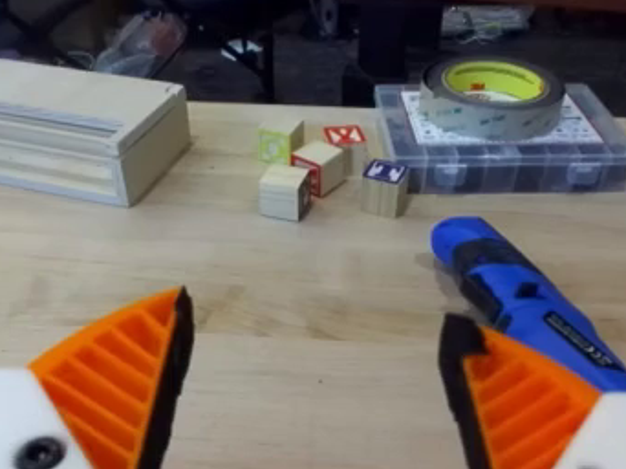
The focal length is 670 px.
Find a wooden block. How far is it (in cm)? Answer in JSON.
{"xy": [321, 158], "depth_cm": 50.4}
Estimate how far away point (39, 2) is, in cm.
213.9
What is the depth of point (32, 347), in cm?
39.4
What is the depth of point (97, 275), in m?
0.444
